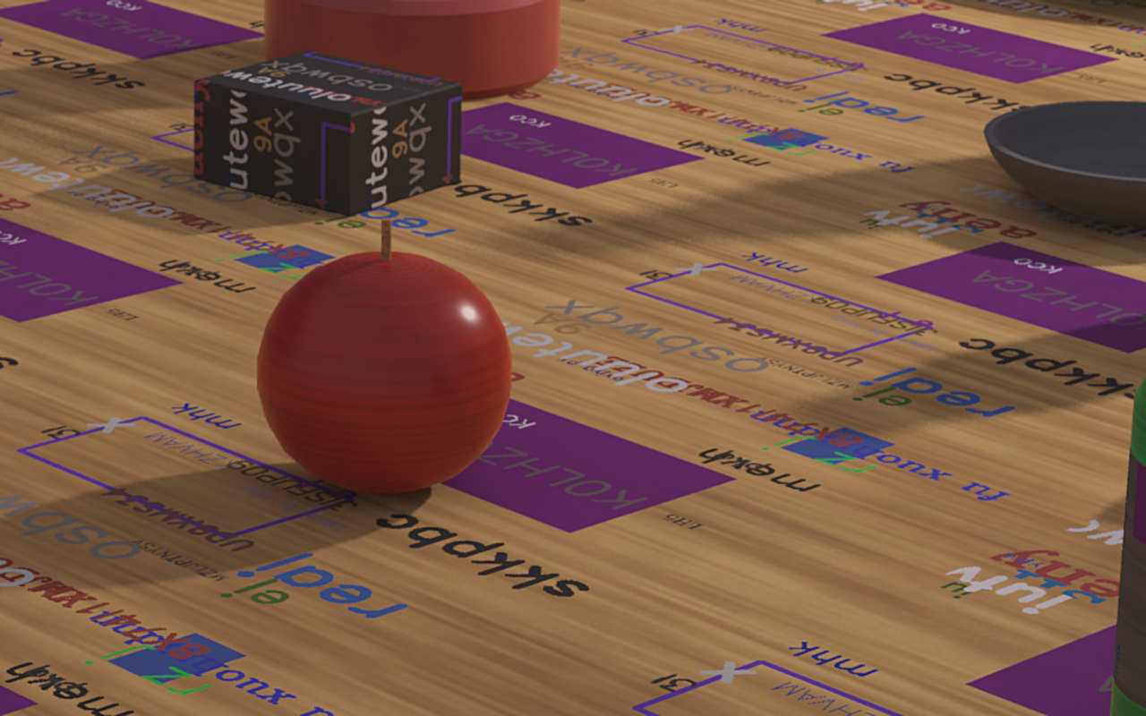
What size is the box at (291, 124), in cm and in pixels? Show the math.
True size ≈ 8.5 cm
Opposite edges: (193, 104), (460, 161)
Size in the image = √((460 - 193)² + (161 - 104)²) = 273 px
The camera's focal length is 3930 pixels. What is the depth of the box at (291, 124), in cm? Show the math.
Distance = focal length · true size / size in the image = 3930 · 8.5 / 273 = 122.4 cm
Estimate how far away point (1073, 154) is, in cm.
125.7
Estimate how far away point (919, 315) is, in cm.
111.5
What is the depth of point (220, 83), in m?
1.22
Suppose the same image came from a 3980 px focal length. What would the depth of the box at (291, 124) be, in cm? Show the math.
Distance = focal length · true size / size in the image = 3980 · 8.5 / 273 = 123.9 cm
